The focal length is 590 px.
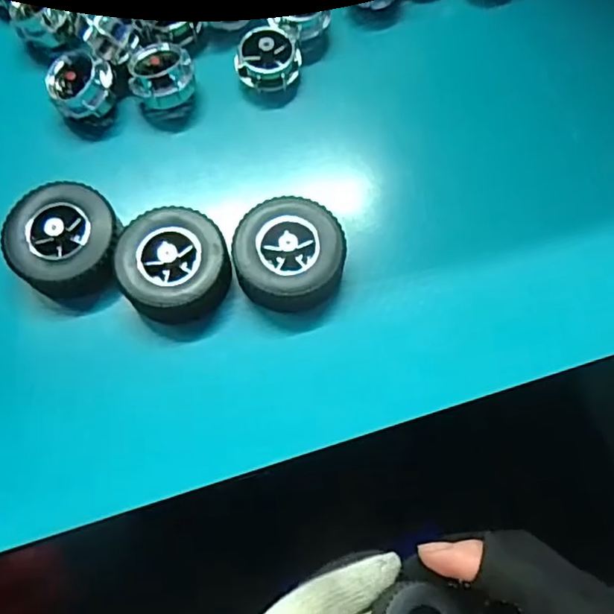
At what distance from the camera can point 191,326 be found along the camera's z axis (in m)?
0.206

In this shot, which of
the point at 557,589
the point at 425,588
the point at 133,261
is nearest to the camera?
the point at 133,261

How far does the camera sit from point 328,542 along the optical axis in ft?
2.458

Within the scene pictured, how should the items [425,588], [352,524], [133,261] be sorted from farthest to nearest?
[352,524] → [425,588] → [133,261]

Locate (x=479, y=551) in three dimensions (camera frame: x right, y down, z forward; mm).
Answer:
(66, 93, 225)

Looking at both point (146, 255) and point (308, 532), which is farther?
point (308, 532)

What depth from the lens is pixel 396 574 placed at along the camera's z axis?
0.823ft

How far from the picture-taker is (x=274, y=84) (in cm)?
22.7

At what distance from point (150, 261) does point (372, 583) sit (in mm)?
160

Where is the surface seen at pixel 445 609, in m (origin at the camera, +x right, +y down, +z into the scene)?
(0.055, 0.122, 0.236)

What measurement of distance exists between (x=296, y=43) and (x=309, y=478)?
61.0 centimetres

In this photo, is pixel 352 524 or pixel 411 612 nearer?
pixel 411 612

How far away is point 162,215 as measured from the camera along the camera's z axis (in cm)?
20.1

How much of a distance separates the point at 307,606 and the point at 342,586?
0.055 feet

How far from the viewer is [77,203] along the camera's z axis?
203mm

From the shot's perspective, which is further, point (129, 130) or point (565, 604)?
point (129, 130)

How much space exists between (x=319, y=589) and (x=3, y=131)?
0.789ft

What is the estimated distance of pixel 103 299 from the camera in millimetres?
205

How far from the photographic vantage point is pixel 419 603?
23.5 centimetres

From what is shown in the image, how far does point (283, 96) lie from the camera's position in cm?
23.9

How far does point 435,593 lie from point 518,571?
36 millimetres

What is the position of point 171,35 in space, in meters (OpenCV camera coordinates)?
(-0.054, -0.109, 0.235)
